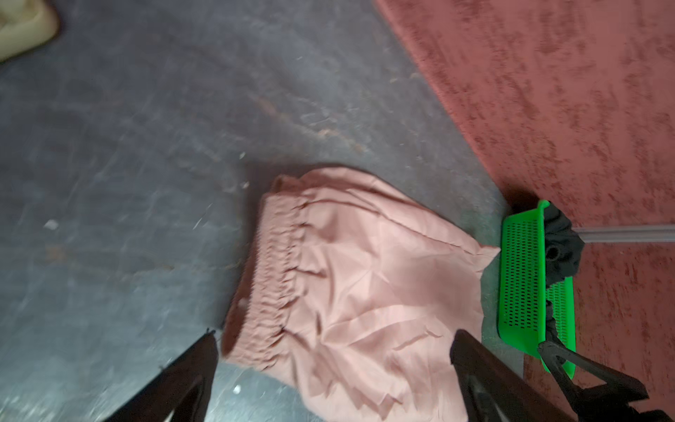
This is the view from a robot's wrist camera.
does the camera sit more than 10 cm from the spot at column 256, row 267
Yep.
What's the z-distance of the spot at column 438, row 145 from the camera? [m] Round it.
Around 0.50 m.
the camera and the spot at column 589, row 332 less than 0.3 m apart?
Nope.
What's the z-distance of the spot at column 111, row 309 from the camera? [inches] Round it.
Around 7 in.
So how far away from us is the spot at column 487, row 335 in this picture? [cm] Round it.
Around 54 cm.
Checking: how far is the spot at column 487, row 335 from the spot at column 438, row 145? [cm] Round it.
Around 42 cm.
